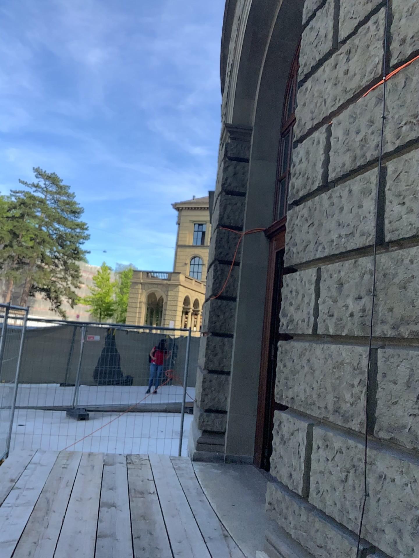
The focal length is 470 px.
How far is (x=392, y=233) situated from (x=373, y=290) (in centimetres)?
32

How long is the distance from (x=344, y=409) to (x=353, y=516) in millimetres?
535

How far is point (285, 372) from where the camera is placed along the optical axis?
335cm

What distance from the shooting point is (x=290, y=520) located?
299 centimetres

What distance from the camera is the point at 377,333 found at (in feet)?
8.02

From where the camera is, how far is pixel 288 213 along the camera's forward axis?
142 inches

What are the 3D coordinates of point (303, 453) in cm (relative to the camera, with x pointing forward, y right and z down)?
(296, 60, 114)

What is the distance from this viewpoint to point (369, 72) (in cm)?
287

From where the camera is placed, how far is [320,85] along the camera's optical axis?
3408 mm

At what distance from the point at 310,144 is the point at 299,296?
1.14 m

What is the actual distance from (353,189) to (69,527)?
3314 millimetres

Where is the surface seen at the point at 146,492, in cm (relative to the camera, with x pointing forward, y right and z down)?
(459, -61, 216)

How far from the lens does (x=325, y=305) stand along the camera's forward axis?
9.71ft

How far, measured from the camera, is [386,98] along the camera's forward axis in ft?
8.68

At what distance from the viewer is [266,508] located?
336 centimetres

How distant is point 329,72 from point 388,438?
2.46 metres

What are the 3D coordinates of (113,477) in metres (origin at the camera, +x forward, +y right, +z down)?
(4.97, -1.01, 2.18)
